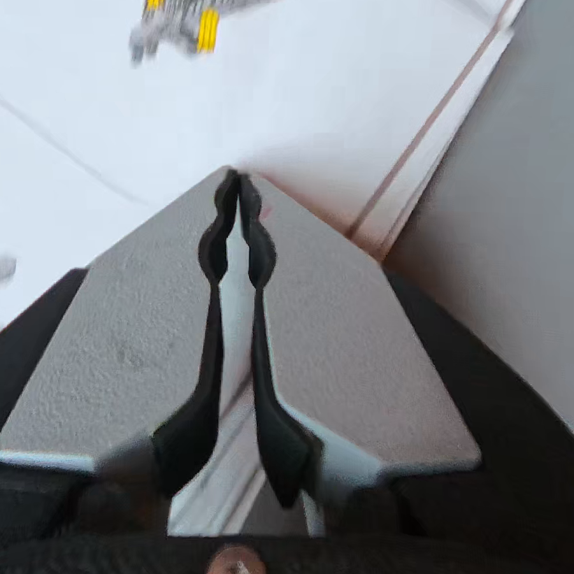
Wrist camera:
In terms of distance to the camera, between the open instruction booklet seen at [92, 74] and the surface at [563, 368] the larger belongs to the surface at [563, 368].
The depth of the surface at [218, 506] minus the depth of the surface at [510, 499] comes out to 8.7 centimeters.
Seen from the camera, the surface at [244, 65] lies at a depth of 15.2 centimeters.
